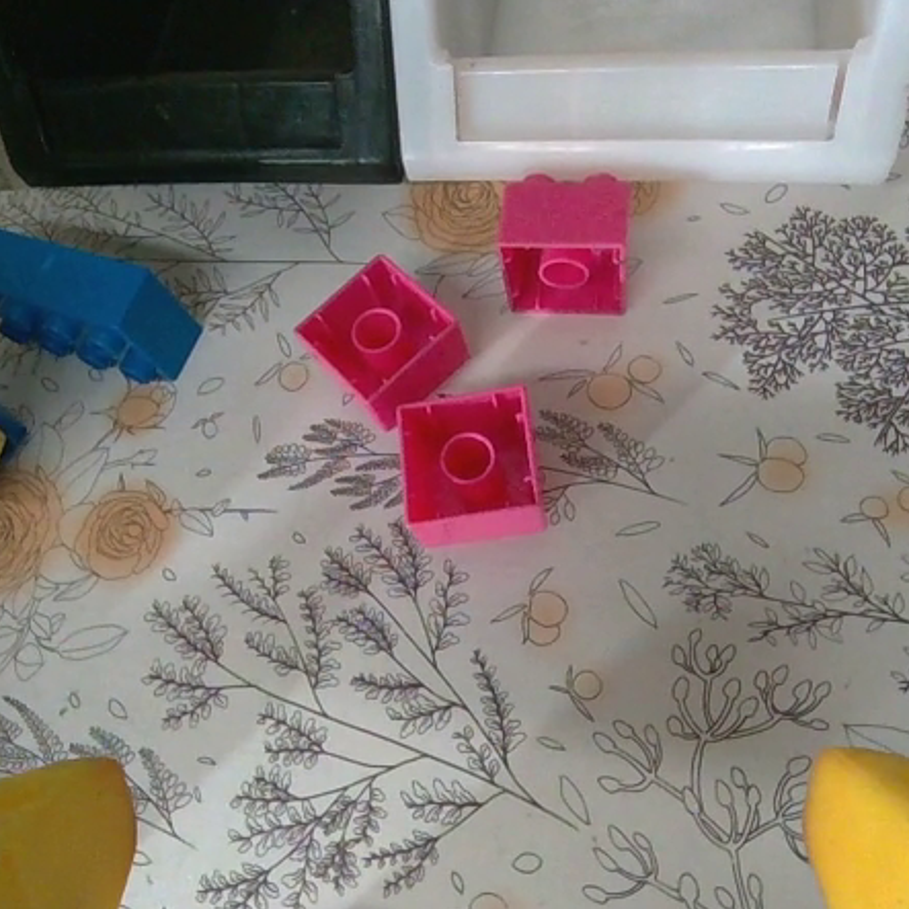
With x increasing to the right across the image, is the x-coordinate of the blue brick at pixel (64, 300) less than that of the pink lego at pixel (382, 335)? yes
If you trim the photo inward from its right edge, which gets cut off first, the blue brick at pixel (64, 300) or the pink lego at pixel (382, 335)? the pink lego
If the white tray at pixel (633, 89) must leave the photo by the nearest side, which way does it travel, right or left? right
